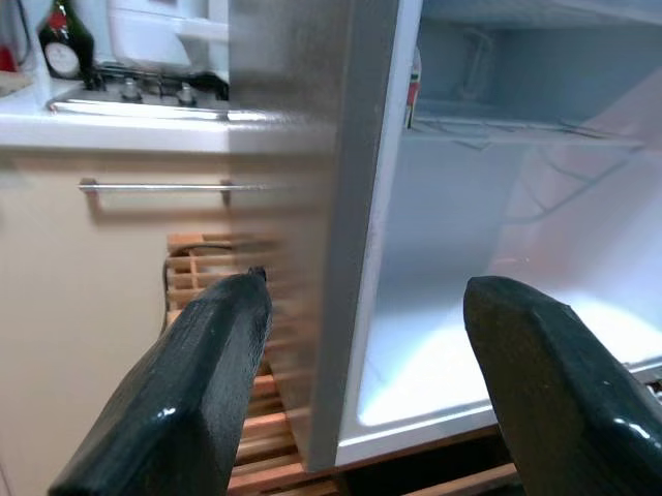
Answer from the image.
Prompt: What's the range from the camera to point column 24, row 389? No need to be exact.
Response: Estimated at 64cm.

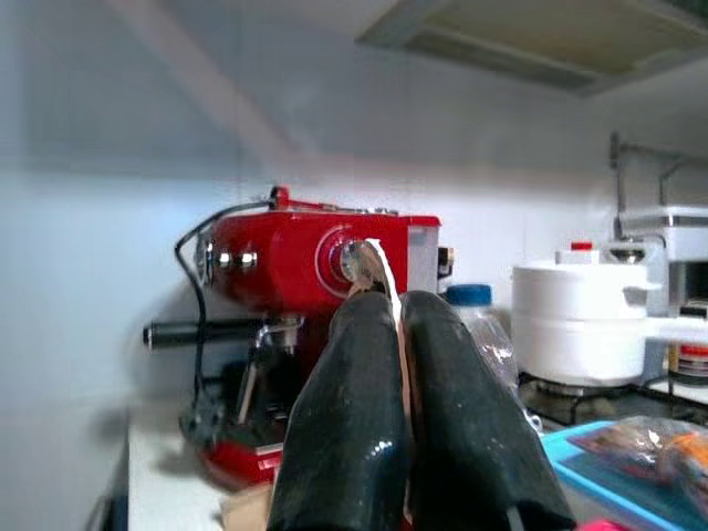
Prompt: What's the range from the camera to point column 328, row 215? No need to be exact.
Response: Estimated at 42cm.

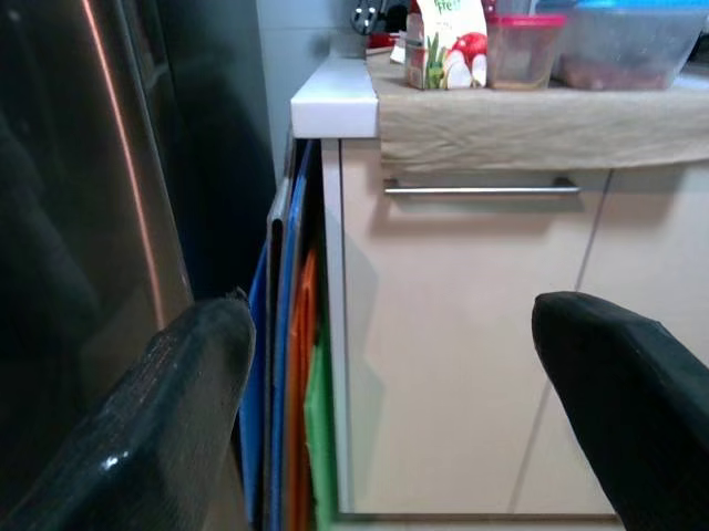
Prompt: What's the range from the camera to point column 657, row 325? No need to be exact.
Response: Estimated at 7cm.

